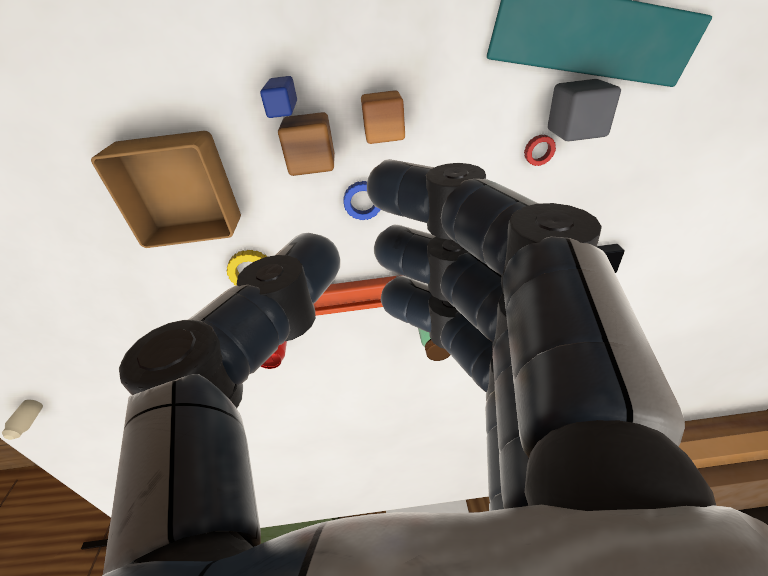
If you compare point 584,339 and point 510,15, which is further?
point 510,15

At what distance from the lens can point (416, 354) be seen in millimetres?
810

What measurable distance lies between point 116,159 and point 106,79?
0.093 metres

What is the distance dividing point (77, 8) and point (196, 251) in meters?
0.315

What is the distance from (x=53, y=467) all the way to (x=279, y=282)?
1252 mm

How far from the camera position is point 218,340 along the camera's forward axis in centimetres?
9.2

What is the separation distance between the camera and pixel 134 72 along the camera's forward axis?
0.448 metres

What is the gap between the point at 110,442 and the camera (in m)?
0.907

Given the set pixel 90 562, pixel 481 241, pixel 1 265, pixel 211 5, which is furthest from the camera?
pixel 90 562

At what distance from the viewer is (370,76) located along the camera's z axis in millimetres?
474

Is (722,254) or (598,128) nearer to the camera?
(598,128)

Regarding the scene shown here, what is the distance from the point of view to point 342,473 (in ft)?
3.641

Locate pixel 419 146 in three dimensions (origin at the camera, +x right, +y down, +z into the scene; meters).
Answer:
(0.050, -0.200, 0.534)

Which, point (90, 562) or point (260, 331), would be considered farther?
point (90, 562)

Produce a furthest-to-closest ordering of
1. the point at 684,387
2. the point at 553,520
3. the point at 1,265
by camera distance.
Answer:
1. the point at 684,387
2. the point at 1,265
3. the point at 553,520

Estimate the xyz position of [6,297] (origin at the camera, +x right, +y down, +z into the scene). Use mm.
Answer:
(-627, 16, 627)

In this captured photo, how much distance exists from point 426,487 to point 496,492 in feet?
4.222

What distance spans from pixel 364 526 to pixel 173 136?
1.845ft

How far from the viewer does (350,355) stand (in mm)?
793

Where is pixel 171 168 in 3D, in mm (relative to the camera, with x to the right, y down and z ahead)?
(-291, -164, 517)

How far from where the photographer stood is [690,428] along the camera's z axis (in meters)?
1.085

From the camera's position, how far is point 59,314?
25.91 inches

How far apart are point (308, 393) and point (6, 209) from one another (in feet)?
1.973
